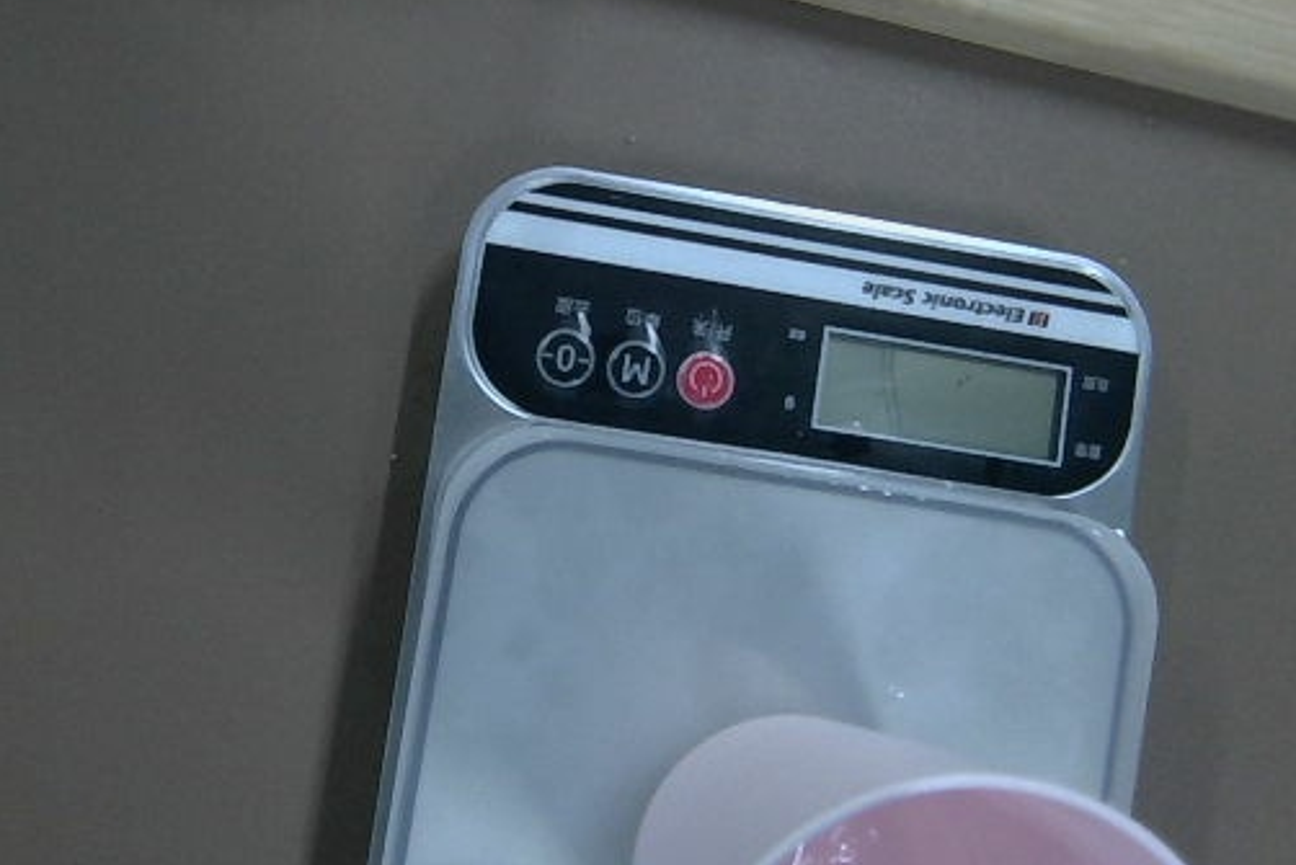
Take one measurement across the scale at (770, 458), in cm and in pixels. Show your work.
True size ≈ 14.5 cm
Edge pixels: (412, 593), (1145, 703)
Size in the image = √((1145 − 412)² + (703 − 593)²) = 741 px
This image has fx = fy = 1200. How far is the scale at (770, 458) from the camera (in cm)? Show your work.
Depth = focal length × true size / size in the image = 1200 × 14.5 / 741 = 23.5 cm
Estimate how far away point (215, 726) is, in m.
0.25
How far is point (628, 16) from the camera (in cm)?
26.6
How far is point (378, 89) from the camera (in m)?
0.26
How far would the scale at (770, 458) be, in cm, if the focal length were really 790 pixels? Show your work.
Depth = focal length × true size / size in the image = 790 × 14.5 / 741 = 15.5 cm
